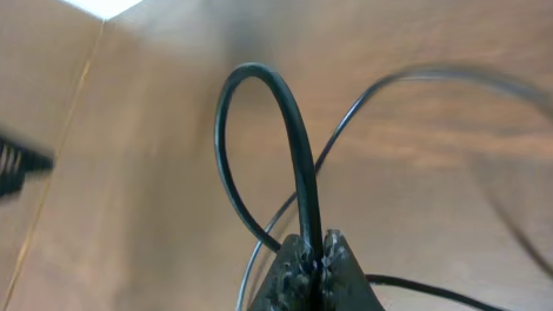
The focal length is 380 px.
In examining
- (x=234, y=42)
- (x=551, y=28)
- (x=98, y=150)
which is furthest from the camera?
(x=98, y=150)

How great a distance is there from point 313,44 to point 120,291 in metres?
0.432

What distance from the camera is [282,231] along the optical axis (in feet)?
1.196

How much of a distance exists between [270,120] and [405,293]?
225 millimetres

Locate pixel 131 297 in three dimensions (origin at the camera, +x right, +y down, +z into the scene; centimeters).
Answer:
(-19.3, 18.8, 53.5)

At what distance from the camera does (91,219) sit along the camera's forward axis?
2.317 ft

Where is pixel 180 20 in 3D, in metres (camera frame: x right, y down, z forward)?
(-0.167, -0.237, 0.669)

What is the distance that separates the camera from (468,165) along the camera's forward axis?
254mm

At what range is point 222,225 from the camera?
433 millimetres

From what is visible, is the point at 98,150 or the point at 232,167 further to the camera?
the point at 98,150

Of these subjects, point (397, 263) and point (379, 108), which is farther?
point (379, 108)

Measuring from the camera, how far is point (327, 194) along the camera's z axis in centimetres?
33.7

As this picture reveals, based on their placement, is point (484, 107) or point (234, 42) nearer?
point (484, 107)

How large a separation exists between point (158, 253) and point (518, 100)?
44.6 centimetres

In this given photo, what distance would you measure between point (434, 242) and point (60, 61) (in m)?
0.976

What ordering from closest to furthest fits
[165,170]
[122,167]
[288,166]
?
[288,166], [165,170], [122,167]

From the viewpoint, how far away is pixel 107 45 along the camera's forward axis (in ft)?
3.070

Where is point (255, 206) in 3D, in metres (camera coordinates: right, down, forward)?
(-0.020, 0.052, 0.400)

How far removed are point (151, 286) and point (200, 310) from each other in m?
0.114

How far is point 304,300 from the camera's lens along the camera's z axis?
75mm

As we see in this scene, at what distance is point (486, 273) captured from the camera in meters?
0.232

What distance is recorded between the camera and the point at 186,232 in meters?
0.480

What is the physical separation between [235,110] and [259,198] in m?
0.127
